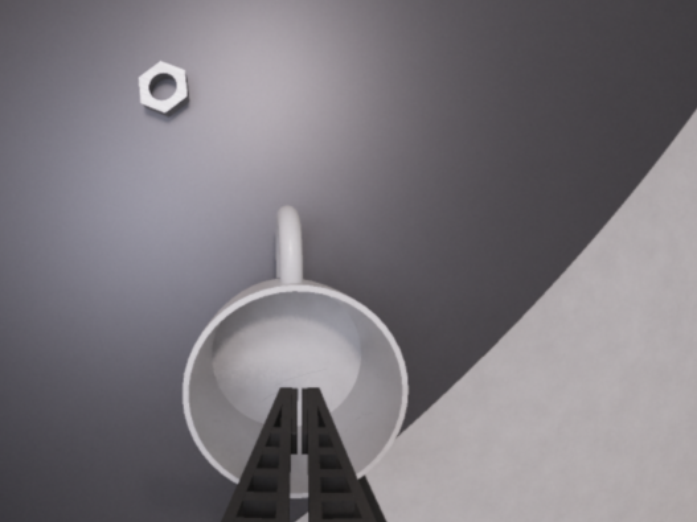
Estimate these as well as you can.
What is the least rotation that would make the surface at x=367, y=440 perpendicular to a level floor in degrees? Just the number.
1
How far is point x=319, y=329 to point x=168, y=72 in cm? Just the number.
16.6
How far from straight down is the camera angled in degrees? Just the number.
10
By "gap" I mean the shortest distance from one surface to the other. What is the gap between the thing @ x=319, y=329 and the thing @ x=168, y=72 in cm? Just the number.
8.5
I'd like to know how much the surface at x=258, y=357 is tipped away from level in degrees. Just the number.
0
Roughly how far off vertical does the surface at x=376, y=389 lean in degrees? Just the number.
3
